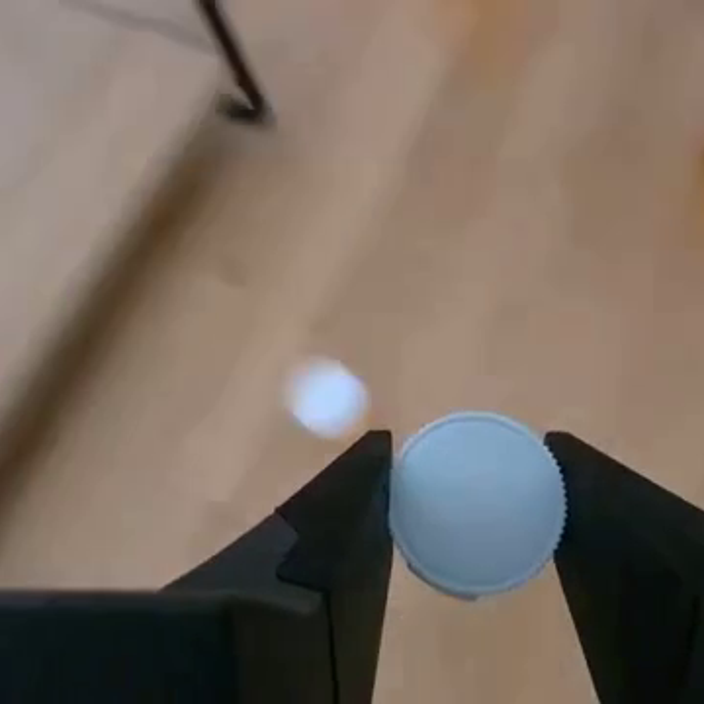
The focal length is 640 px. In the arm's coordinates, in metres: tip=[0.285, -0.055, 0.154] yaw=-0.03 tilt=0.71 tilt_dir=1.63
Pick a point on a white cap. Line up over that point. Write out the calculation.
White cap: at (478, 507)
Spot straight below the gripper: (466, 469)
Offset right in the image ≈ 0.001 m
Offset up in the image ≈ -0.009 m
Image right, in the arm's axes = (cos(yaw), sin(yaw)) = (cos(-0.03), sin(-0.03)) = (1.000, -0.030)
Image up, in the arm's axes = (-sin(yaw), cos(yaw)) = (0.030, 1.000)
Move = offset right * image right + offset up * image up = 0.001 * (1.000, -0.030) + (-0.009) * (0.030, 1.000) = (0.001, -0.009) m
New position = tip + move = (0.285, -0.055) + (0.001, -0.009) = (0.286, -0.064) m
Distance to move = sqrt(0.001^2 + (-0.009)^2) = 0.009 m
Lined up before moving (within 0.02 m)? 0.009 < 0.02, so yes
